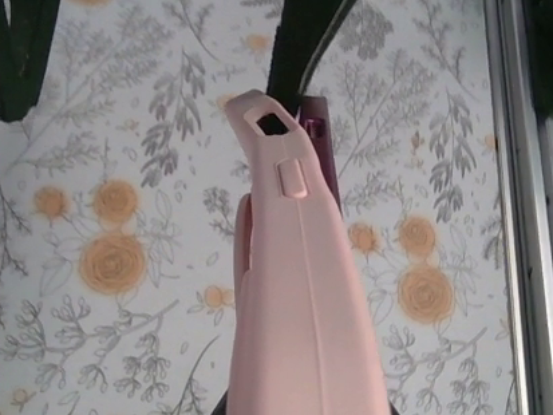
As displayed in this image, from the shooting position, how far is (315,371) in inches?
2.43

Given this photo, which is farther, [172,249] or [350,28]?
[350,28]

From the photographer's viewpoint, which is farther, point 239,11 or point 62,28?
point 239,11

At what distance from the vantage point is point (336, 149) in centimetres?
41.2

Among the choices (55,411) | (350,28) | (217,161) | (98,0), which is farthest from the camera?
(350,28)

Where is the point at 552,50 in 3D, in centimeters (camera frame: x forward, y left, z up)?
(46.1, -22.4, 12.8)

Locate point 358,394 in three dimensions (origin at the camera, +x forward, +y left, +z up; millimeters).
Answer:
(61, -9, -20)

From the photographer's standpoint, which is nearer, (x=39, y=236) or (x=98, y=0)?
(x=39, y=236)

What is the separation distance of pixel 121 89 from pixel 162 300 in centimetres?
15.0

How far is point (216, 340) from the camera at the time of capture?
35.4cm

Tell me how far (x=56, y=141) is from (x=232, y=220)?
12.6 centimetres

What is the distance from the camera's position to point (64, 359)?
336 mm

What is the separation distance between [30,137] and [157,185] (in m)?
0.088

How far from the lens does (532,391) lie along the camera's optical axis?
37.4 centimetres

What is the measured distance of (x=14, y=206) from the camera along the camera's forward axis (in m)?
0.362

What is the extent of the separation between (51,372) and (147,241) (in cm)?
9.3

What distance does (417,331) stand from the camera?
14.81 inches

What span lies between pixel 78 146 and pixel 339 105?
7.27 inches

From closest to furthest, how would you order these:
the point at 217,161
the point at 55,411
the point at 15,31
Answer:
the point at 15,31, the point at 55,411, the point at 217,161

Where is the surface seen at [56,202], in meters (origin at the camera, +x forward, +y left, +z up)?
(0.367, 0.138, 0.003)

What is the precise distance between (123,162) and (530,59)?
332 mm

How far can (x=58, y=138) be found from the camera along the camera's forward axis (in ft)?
1.253

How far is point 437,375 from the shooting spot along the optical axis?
368 millimetres
